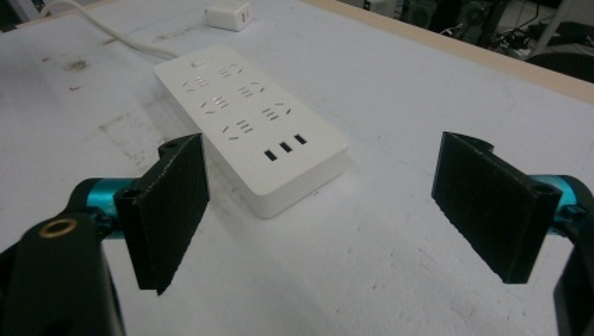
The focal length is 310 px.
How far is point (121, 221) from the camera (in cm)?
7.2
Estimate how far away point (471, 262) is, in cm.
19.7
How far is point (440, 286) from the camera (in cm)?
18.7
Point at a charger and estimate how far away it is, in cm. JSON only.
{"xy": [234, 17], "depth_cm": 41.8}
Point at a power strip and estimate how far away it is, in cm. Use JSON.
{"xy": [275, 147], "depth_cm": 23.0}
